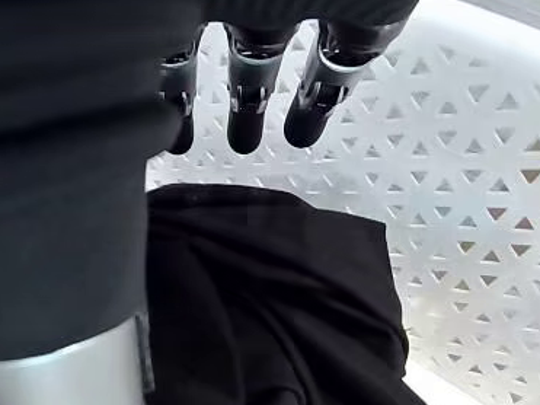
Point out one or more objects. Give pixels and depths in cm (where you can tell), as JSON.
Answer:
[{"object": "basket wall", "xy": [520, 277], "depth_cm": 17.7}, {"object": "black cloth", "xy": [290, 350]}]

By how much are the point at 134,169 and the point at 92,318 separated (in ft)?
0.066

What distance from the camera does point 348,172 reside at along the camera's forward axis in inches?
7.46

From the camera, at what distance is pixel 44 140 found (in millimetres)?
44

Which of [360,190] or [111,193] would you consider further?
[360,190]

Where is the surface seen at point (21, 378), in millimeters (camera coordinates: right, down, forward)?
(-32, 23, 51)

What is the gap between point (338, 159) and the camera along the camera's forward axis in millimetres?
189

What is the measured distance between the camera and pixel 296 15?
2.97 inches

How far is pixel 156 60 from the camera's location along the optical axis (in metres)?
0.053

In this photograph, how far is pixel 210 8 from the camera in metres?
0.068

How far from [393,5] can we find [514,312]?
0.146 metres

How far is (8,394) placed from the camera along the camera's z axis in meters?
0.051

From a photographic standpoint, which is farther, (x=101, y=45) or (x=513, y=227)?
(x=513, y=227)

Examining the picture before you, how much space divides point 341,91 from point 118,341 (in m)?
0.090

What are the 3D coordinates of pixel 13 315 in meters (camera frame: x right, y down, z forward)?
(-0.031, 0.014, 0.048)

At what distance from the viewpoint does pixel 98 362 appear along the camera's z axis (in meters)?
0.056
